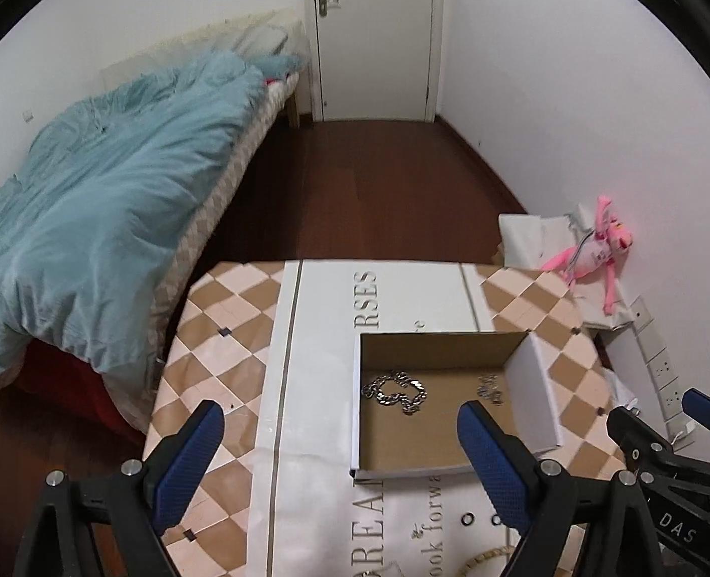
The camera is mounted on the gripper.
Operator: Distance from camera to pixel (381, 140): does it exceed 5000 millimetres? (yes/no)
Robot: No
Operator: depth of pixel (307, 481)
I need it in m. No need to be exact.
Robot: 0.24
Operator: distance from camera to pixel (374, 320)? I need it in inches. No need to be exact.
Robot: 14
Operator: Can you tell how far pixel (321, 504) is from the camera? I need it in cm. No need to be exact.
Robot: 23
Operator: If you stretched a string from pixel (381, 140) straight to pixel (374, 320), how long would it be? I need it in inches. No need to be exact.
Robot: 72
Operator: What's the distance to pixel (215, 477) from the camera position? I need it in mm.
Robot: 236
